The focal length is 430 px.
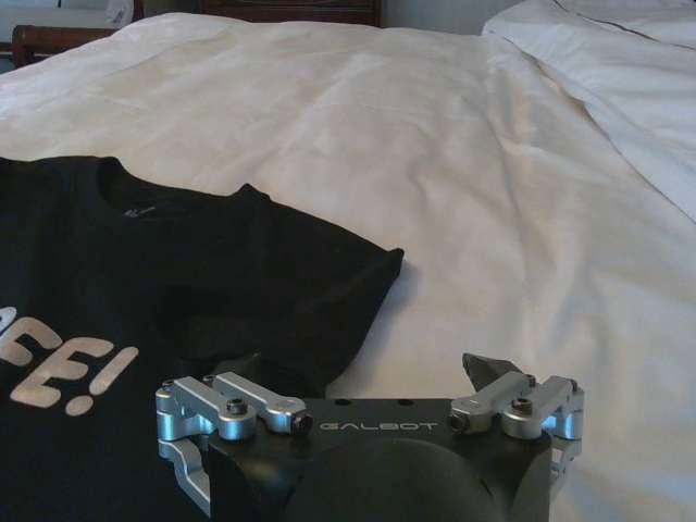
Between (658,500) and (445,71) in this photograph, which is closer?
(658,500)

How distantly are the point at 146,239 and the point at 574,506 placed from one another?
0.35 m

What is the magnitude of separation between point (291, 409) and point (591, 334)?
9.61 inches

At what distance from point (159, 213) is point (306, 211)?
13.5 cm

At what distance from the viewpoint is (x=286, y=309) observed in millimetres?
305

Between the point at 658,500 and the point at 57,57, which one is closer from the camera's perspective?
the point at 658,500

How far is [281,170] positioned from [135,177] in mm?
152

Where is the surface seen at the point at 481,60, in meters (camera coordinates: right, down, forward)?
(0.291, -0.423, 0.884)

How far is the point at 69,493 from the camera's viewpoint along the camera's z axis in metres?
0.20

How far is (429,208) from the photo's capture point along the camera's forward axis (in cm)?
41.2

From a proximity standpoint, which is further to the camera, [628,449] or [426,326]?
[426,326]

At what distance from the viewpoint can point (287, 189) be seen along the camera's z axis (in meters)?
0.44

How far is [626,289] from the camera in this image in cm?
31.8

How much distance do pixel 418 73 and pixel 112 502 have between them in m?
0.73

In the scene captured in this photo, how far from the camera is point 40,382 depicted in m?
0.26

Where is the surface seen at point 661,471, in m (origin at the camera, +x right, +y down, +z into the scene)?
(0.164, 0.108, 0.217)

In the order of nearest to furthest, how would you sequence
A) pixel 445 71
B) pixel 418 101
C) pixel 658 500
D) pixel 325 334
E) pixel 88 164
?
pixel 658 500
pixel 325 334
pixel 88 164
pixel 418 101
pixel 445 71

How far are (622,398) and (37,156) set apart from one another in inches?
24.41

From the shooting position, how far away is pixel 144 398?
0.804 ft

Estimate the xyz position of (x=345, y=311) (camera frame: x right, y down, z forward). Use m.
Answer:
(0.002, 0.034, 0.298)

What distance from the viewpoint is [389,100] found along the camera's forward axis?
2.034 feet

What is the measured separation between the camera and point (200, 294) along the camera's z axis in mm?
315

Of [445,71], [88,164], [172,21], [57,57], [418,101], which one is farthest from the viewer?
[172,21]
